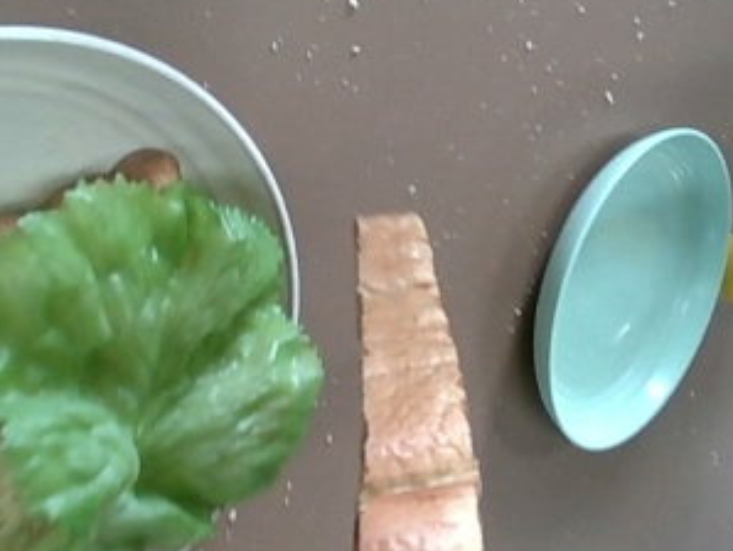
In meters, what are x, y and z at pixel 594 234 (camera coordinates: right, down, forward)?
(0.128, -0.023, 0.526)

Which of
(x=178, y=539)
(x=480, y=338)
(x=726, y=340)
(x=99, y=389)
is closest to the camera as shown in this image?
(x=99, y=389)

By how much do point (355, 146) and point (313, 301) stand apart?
6.6 cm

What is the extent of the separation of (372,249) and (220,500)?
0.14 meters

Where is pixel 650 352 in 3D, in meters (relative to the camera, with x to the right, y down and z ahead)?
(0.188, 0.051, 0.613)

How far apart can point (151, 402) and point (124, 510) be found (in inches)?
1.29

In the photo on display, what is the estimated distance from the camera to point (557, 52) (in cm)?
46.5

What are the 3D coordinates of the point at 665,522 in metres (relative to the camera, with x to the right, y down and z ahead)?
(0.246, 0.204, 0.758)

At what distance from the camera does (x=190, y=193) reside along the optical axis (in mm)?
311

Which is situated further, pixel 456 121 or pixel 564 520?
pixel 564 520

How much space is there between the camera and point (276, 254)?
0.32 metres

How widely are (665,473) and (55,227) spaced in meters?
0.58

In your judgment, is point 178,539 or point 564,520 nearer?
point 178,539

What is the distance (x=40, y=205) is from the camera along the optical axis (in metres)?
0.30

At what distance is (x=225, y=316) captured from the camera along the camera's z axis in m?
0.31

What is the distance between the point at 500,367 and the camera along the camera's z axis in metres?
0.51

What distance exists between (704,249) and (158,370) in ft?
1.39

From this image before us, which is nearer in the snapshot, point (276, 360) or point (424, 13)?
point (276, 360)

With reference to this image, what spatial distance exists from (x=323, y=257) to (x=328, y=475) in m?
0.11

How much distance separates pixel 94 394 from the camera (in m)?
0.28

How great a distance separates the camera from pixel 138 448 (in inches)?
11.63

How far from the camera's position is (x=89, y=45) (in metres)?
0.28

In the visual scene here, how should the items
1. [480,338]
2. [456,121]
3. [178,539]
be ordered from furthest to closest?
[480,338]
[456,121]
[178,539]
